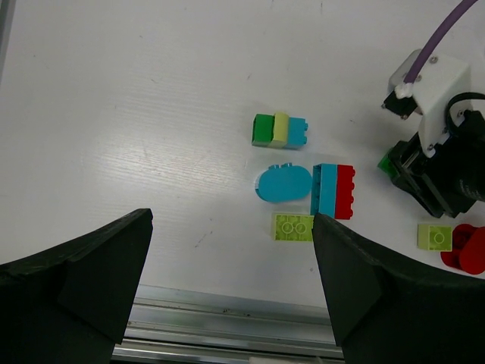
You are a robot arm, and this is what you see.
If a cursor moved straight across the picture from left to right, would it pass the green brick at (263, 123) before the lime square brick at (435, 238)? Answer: Yes
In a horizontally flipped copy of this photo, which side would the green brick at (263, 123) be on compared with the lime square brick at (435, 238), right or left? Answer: Right
